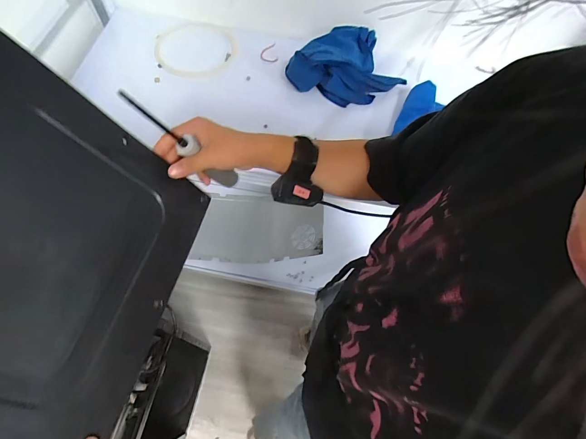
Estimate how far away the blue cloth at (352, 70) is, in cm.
72.2
